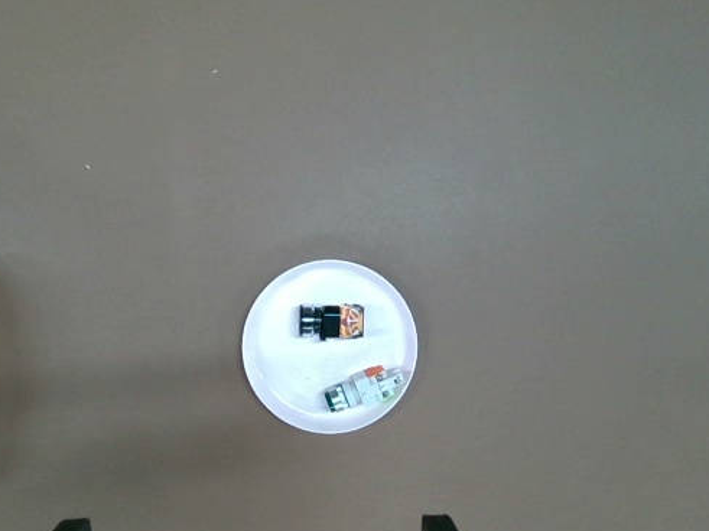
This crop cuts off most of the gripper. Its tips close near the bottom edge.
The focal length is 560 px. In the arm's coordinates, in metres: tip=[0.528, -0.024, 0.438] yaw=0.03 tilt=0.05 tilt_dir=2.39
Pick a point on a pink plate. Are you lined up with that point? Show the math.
Pink plate: pixel (292, 364)
Spot straight below the gripper: (294, 346)
Error right in the picture ≈ -0.004 m
Error up in the picture ≈ -0.020 m
Picture right, in the arm's axes = (cos(yaw), sin(yaw)) = (cos(0.03), sin(0.03)) = (1.000, 0.030)
Picture up, in the arm's axes = (-sin(yaw), cos(yaw)) = (-0.030, 1.000)
Move = error right × picture right + error up × picture up = -0.004 × (1.000, 0.030) + (-0.020) × (-0.030, 1.000) = (-0.003, -0.020) m
Target = tip + move = (0.528, -0.024) + (-0.003, -0.020) = (0.525, -0.044) m
Length of the move = √((-0.003)² + (-0.020)²) = 0.02022 m
Lined up (within 0.02 m)? 0.02022 ≥ 0.02, so no
